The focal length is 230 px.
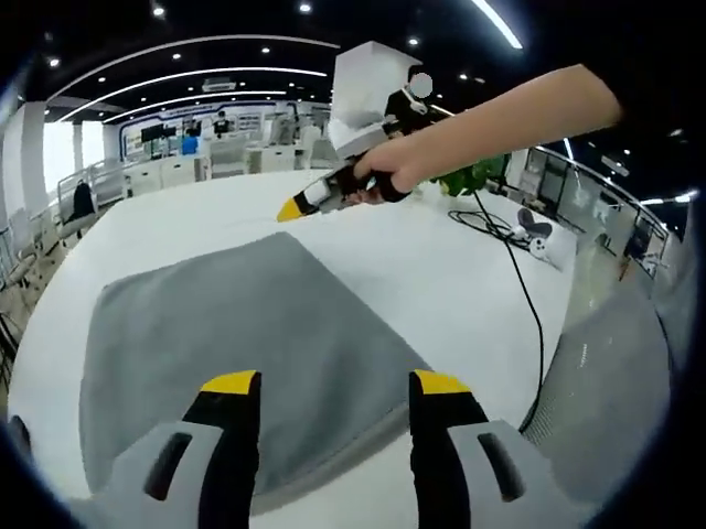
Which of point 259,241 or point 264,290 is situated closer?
point 264,290

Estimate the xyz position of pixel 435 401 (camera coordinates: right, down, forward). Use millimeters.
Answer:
(36, 54, 78)

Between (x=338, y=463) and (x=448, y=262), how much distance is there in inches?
14.95

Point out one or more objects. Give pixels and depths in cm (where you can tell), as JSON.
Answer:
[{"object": "green plant", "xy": [477, 177], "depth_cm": 63.6}, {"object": "white table", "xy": [441, 276], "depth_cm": 37.0}, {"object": "grey towel", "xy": [221, 331], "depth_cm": 22.4}, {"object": "black cable", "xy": [519, 276]}]

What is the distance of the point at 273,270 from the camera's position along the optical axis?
0.33 meters

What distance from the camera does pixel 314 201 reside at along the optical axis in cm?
29.5

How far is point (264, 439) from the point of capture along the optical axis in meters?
0.14

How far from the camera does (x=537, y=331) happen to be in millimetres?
265

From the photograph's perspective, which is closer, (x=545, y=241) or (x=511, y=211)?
(x=545, y=241)

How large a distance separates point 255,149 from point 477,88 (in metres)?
4.39

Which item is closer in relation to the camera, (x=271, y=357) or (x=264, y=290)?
(x=271, y=357)

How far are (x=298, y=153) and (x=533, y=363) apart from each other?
9.817 ft

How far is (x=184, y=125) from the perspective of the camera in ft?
12.67

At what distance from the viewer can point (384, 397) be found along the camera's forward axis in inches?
7.26

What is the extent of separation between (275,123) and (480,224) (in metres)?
3.42

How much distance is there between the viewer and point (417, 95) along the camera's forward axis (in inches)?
53.77

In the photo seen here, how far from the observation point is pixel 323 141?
2.61 meters

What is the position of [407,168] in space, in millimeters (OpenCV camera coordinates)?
(66, -107, 228)
